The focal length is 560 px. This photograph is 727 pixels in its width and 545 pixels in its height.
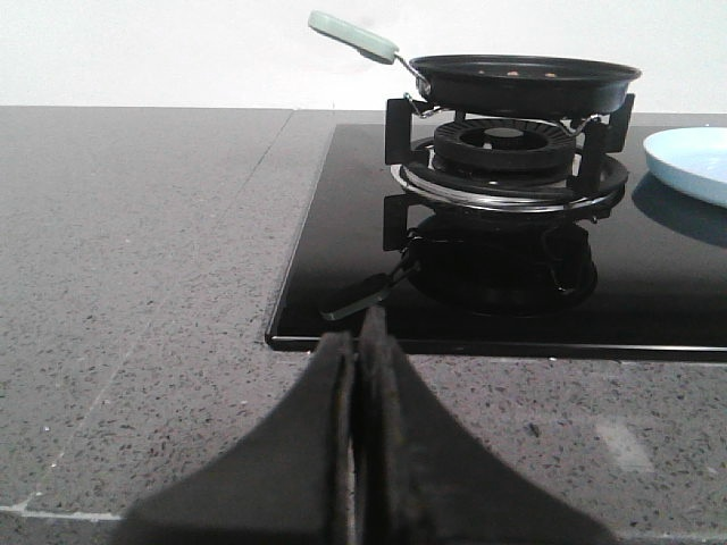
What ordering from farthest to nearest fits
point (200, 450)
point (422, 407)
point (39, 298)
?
point (39, 298) → point (200, 450) → point (422, 407)

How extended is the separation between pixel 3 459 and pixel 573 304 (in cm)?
24.8

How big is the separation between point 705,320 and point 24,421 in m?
0.296

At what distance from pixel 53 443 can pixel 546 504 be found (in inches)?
7.68

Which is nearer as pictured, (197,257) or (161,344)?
(161,344)

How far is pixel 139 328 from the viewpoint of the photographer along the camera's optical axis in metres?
0.265

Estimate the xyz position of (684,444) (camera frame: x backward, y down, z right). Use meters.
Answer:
(-0.201, 0.070, 0.114)

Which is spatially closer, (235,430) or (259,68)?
(235,430)

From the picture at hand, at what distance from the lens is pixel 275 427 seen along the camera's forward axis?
7.8 centimetres

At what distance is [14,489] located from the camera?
0.181 metres

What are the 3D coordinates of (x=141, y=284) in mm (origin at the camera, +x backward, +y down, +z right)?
(-304, 20, -121)

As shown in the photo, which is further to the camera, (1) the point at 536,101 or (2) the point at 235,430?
(1) the point at 536,101

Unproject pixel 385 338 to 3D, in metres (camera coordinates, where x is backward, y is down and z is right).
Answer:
(-0.116, 0.019, 0.004)

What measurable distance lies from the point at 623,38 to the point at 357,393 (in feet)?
2.286

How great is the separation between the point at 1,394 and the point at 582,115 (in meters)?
0.344

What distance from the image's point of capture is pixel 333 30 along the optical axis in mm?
371

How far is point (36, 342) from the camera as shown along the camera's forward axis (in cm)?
25.5

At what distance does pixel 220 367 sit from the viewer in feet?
0.783

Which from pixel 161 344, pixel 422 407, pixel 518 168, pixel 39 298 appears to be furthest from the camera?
pixel 518 168

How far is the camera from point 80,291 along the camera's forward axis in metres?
0.297

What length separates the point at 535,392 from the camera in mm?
225

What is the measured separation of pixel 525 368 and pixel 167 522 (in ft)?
0.681

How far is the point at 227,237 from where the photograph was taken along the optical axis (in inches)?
14.12
